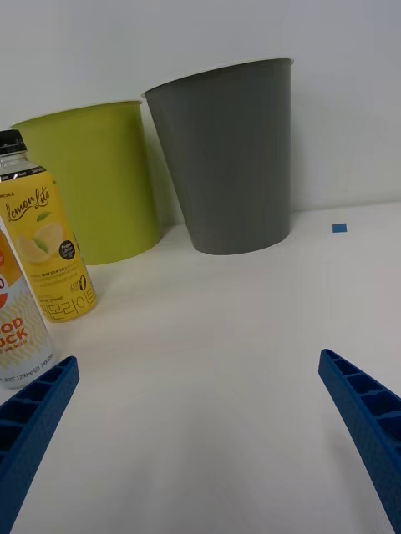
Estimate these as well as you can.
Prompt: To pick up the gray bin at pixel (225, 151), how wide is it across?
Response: 6.5 in

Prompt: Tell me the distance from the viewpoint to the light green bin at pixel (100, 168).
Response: 18.6 in

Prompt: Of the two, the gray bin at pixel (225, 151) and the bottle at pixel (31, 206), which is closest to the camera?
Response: the bottle

